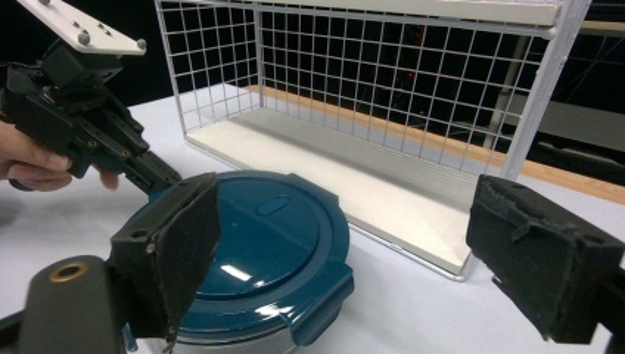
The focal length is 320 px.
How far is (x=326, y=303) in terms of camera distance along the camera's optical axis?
0.556 ft

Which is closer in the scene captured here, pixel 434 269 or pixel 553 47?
pixel 553 47

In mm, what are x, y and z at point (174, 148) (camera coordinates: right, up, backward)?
(-195, 40, -454)

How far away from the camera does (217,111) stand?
56.8 cm

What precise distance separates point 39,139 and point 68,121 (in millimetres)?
24

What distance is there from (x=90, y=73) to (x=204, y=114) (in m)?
0.320

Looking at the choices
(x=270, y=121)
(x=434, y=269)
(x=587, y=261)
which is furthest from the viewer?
(x=270, y=121)

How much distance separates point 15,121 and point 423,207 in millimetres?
342

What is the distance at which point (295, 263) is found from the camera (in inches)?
7.28

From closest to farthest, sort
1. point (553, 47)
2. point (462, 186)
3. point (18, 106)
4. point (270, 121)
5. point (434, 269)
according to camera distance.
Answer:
point (553, 47), point (18, 106), point (434, 269), point (462, 186), point (270, 121)

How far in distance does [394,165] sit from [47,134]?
0.336m

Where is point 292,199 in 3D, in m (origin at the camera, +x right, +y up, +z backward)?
(-0.014, -0.017, -0.238)

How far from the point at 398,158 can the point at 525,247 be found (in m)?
0.347

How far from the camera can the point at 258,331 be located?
156 mm

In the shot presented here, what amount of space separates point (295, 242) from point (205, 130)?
330mm

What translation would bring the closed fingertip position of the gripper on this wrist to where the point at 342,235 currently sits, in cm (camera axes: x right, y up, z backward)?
(1.1, -3.1, -9.5)

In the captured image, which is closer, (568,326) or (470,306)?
(568,326)

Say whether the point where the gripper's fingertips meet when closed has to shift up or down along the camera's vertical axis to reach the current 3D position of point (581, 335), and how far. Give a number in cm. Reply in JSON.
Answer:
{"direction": "down", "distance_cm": 2.7}

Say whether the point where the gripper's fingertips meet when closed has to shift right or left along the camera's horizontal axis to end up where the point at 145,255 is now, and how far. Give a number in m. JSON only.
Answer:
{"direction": "left", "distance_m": 0.040}

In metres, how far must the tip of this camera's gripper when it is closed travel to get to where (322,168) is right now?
0.274

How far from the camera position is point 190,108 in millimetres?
577

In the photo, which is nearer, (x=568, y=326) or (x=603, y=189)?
(x=568, y=326)

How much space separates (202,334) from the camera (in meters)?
0.152

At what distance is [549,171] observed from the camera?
1.412 feet

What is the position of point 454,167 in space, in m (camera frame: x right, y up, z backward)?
(0.180, 0.012, -0.404)

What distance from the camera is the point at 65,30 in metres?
0.214

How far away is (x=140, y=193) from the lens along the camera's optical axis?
358 millimetres
